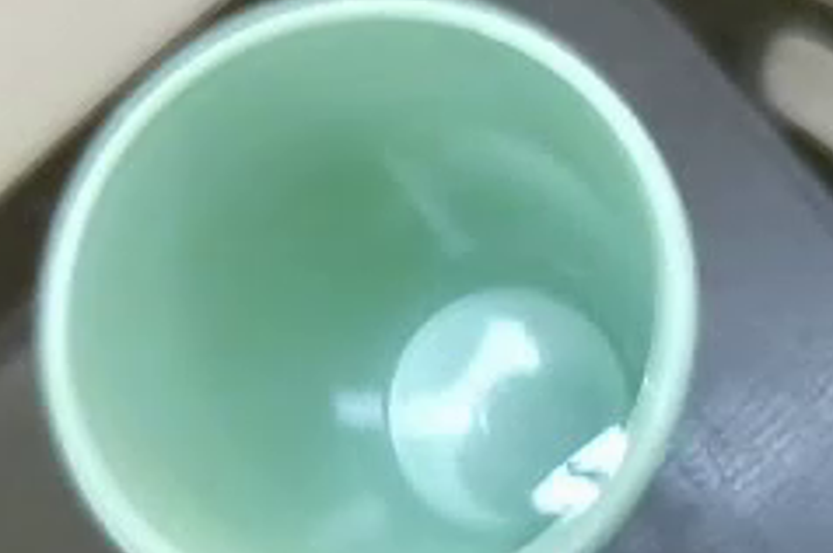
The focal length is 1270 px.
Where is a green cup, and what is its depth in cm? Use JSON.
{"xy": [323, 313], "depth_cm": 26.5}
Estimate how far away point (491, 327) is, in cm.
32.0
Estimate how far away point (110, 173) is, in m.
0.171
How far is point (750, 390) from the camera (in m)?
0.310
